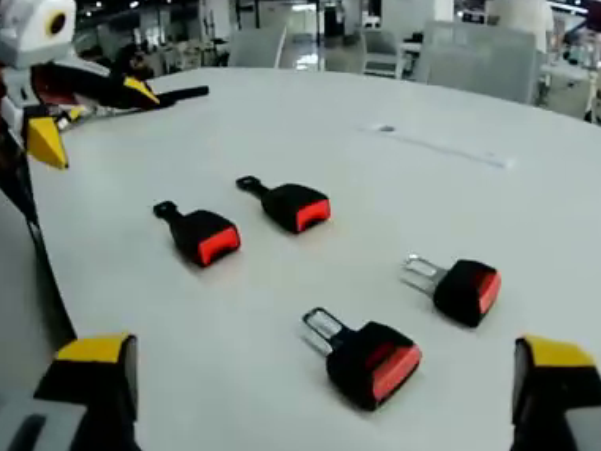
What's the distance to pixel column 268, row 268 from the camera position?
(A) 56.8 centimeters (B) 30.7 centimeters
B
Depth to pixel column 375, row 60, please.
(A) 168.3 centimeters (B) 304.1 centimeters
B
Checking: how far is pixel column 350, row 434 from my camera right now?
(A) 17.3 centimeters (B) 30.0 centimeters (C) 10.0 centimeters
A
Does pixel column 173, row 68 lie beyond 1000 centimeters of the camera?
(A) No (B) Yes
A
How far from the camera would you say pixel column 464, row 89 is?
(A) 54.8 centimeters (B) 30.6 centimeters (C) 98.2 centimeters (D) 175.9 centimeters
C
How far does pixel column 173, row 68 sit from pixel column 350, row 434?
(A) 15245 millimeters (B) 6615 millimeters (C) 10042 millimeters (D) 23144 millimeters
B
